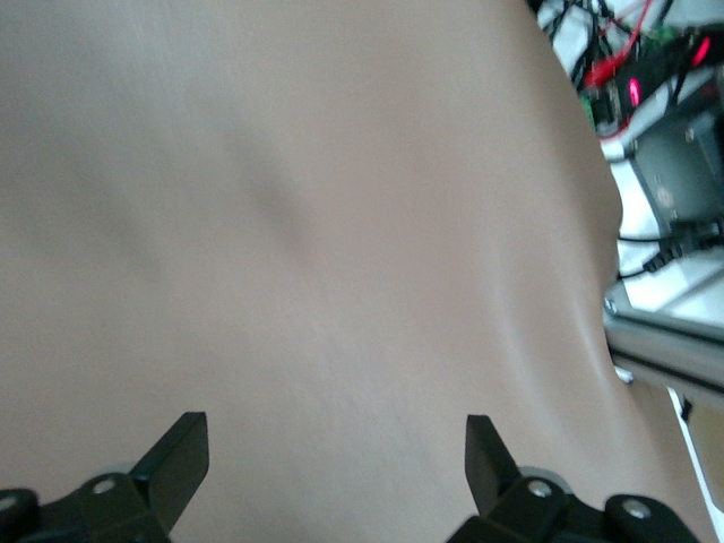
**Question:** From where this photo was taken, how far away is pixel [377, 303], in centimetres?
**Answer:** 29.3 centimetres

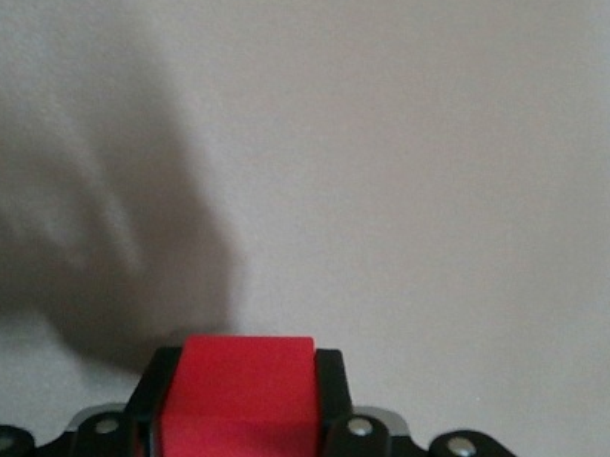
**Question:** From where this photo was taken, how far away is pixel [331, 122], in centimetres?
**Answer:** 17.3 centimetres

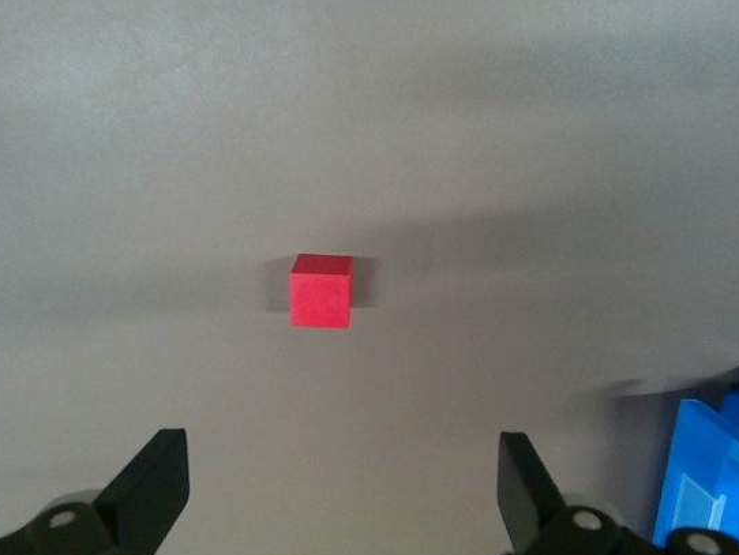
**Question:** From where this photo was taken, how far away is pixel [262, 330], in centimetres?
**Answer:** 33.6 centimetres

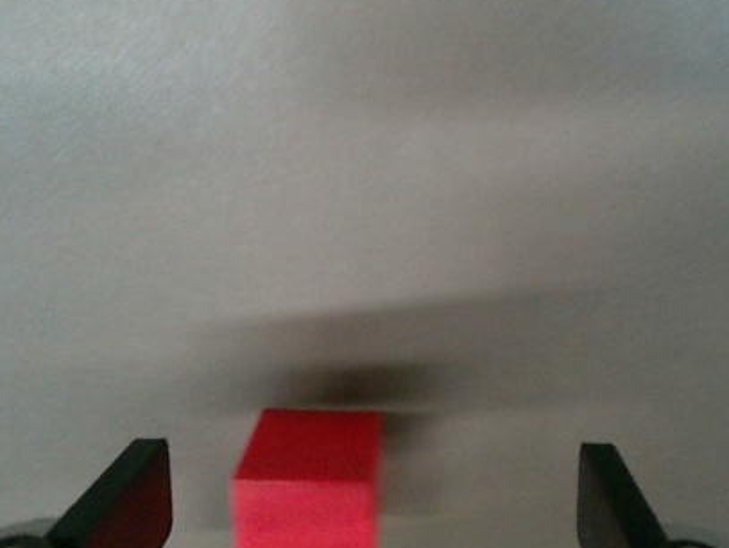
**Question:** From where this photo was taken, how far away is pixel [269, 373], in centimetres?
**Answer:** 18.2 centimetres

